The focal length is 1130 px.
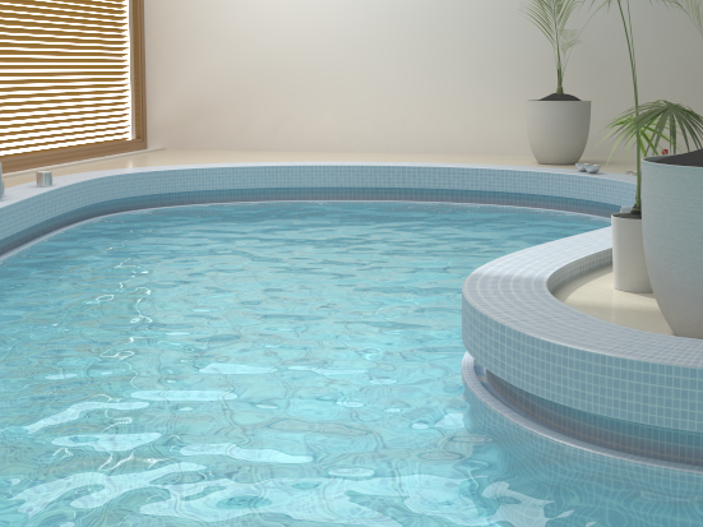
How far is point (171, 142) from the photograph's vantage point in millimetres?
13323

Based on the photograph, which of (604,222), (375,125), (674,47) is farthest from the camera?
(375,125)

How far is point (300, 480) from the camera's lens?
11.4 feet

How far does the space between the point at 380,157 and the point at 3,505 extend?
360 inches

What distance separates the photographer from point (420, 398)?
168 inches

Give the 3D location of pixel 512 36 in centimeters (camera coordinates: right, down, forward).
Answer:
(176, -249, 1219)

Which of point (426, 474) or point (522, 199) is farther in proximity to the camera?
point (522, 199)

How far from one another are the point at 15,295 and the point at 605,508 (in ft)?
13.1

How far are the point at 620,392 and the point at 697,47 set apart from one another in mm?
9087

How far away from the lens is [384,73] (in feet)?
41.3

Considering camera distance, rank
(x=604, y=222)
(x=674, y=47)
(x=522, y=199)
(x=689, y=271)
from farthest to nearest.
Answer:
1. (x=674, y=47)
2. (x=522, y=199)
3. (x=604, y=222)
4. (x=689, y=271)

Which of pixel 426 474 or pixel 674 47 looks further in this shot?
pixel 674 47

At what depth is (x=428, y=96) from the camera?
1252cm

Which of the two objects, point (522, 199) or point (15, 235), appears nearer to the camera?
point (15, 235)

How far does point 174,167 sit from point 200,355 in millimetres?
5366

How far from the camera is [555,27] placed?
10966 millimetres

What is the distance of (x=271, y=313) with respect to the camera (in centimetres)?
576

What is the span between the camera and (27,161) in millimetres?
10799

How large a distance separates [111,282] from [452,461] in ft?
11.4

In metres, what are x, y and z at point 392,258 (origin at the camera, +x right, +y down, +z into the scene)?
(0.27, -0.03, 7.34)

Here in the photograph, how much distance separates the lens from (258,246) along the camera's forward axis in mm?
7840

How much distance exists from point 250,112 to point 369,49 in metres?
1.58

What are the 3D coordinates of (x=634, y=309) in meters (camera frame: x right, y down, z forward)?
(1.15, 0.19, 4.56)
